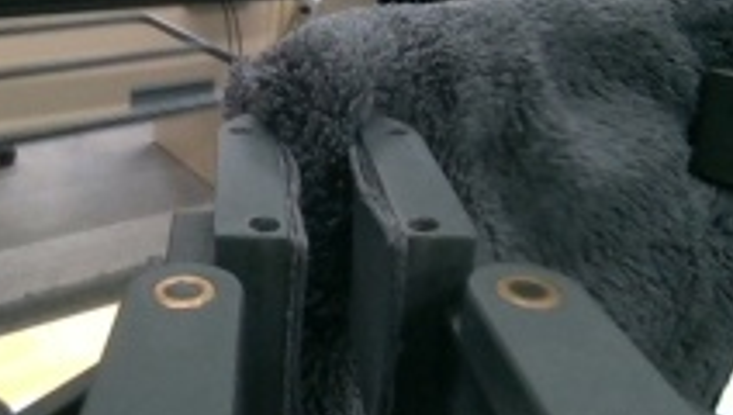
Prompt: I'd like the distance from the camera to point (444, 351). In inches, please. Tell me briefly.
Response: Seen from the camera, point (444, 351) lies at a depth of 3.1 in.

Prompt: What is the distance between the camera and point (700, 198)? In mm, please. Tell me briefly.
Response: The distance from the camera to point (700, 198) is 170 mm.

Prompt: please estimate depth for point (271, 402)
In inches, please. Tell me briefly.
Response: From the lens, point (271, 402) is about 3.4 in away.

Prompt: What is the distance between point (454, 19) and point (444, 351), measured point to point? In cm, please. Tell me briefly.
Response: Point (454, 19) and point (444, 351) are 6.3 cm apart.

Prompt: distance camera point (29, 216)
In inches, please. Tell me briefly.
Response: The camera is separated from point (29, 216) by 71.1 in.

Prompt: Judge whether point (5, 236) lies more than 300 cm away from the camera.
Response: No

